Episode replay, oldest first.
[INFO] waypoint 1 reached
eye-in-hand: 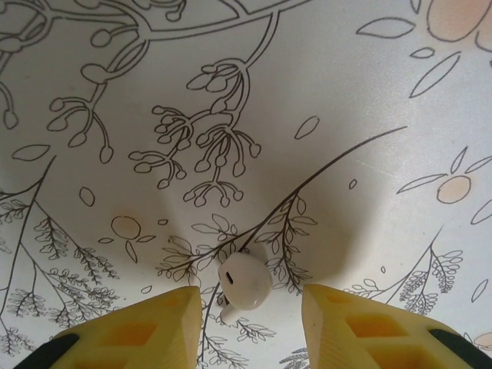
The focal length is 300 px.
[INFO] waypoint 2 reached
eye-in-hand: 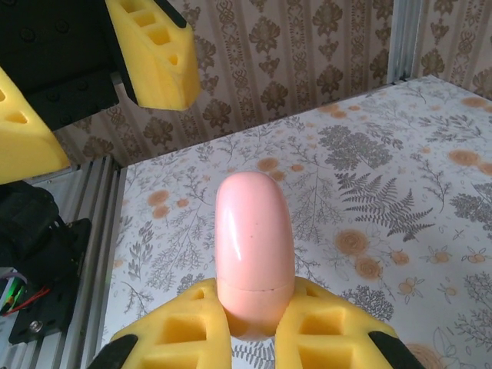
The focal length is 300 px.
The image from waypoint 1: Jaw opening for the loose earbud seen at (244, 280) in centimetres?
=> 1.5 cm
